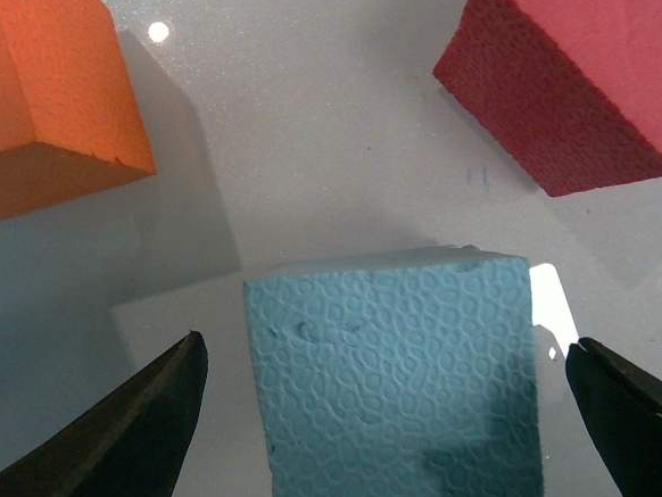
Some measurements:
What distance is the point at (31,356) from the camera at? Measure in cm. 16.3 centimetres.
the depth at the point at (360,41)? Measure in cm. 16.0 centimetres.
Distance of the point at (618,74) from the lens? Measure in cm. 9.4 centimetres.
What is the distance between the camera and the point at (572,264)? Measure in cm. 15.7 centimetres.
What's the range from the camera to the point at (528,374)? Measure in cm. 9.1 centimetres.
